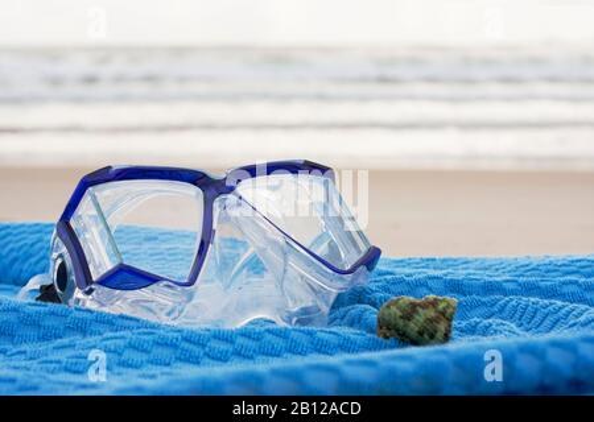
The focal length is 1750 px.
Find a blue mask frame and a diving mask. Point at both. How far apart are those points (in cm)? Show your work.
Blue mask frame: pixel (209, 191), depth ≈ 87.4 cm
Diving mask: pixel (206, 245), depth ≈ 86.9 cm
Difference across the image ≈ 2.7 cm
Depth difference = 87.4 - 86.9 = 0.5 cm
Straight-line distance = √(difference across the image² + depth difference²) = √(2.7² + 0.5²) = 2.7 cm
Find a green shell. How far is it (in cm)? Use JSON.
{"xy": [417, 319], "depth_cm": 79.4}
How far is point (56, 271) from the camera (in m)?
0.892
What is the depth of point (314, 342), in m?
0.795
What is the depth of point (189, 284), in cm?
86.2
